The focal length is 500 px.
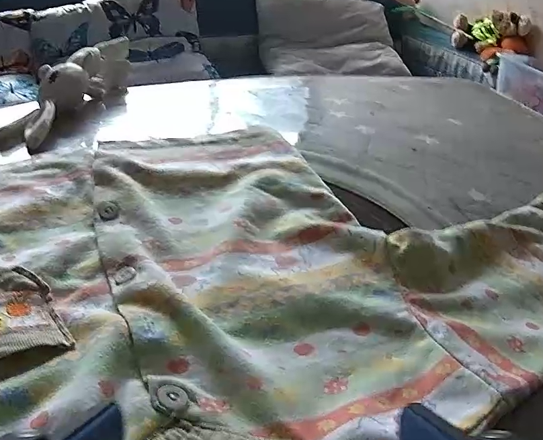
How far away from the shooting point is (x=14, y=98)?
51.80 inches

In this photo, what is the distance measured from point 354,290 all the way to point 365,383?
0.065 meters

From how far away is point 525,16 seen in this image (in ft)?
5.768

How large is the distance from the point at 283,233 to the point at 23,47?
59.62 inches

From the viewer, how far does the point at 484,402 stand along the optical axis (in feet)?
0.653

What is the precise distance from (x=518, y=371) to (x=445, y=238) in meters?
0.110

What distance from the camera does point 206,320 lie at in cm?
22.6

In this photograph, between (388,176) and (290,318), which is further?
(388,176)

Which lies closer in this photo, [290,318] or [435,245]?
[290,318]

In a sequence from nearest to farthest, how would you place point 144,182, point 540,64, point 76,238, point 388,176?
1. point 76,238
2. point 144,182
3. point 388,176
4. point 540,64

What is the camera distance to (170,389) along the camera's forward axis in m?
0.193

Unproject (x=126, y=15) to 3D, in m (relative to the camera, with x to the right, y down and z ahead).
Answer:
(-0.489, -0.722, 1.576)

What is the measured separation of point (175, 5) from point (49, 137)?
4.714 feet

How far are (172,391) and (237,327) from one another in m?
0.054

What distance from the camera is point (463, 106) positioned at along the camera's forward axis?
663 mm

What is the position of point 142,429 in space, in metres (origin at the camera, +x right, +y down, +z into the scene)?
(-0.050, 0.080, 0.176)

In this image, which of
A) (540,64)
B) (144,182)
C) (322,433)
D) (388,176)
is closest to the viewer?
(322,433)

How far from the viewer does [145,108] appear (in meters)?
0.504

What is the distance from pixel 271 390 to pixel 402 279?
119 mm

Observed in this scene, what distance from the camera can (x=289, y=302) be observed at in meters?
0.256

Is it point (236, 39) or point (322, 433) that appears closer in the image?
point (322, 433)

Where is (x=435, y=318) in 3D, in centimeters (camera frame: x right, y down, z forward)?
(9.0, 5.2, 25.8)

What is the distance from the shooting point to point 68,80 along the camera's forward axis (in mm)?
459
